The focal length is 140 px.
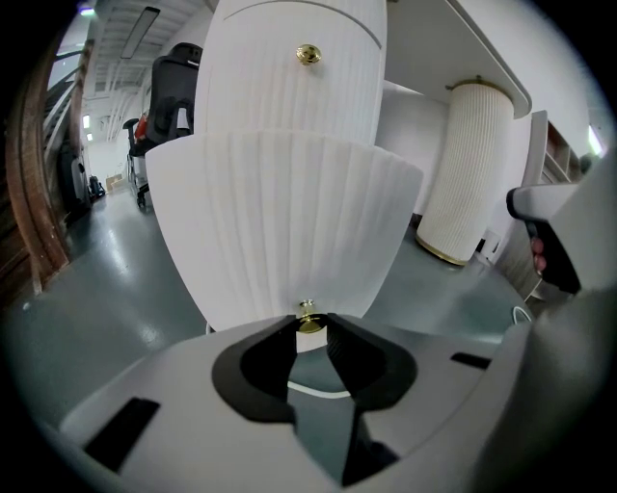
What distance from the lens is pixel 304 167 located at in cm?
7.2

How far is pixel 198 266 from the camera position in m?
0.10

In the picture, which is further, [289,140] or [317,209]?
[317,209]

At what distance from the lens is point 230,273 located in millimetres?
99

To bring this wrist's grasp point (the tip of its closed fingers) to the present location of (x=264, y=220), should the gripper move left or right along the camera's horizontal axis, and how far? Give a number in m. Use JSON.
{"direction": "left", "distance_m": 0.034}

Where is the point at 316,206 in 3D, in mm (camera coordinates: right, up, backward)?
(5, 24, -85)

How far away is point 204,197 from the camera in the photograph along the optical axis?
72 millimetres

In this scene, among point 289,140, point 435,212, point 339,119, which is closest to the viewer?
point 289,140

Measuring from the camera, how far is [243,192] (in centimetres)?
7.3

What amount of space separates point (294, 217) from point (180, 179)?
7.5cm

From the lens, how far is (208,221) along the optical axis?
0.263ft

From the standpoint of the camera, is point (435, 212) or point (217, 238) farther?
point (435, 212)

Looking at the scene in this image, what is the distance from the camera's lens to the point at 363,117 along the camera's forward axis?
6.65 inches

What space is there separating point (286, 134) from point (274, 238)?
5.9 cm

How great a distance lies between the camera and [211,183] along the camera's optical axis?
0.225 feet

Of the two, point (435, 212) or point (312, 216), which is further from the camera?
point (435, 212)

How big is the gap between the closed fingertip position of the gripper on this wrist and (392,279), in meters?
0.36

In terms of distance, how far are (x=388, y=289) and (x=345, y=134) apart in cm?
35.8

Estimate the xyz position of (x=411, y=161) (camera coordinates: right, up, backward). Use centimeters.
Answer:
(53.8, 44.9, -60.5)

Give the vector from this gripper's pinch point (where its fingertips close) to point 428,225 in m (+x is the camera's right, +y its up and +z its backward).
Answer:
(0.504, 0.142, -0.406)

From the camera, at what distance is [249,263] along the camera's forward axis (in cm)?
9.5

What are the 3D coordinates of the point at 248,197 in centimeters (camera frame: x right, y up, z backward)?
(-3.4, 2.7, -7.6)

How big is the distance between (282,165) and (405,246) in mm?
639

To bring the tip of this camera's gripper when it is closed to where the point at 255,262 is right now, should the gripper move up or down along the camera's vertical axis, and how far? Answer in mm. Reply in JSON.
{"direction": "up", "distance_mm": 42}

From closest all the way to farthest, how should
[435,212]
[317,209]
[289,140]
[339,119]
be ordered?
[289,140] → [317,209] → [339,119] → [435,212]

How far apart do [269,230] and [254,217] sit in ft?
0.04

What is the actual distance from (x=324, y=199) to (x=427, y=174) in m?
0.87
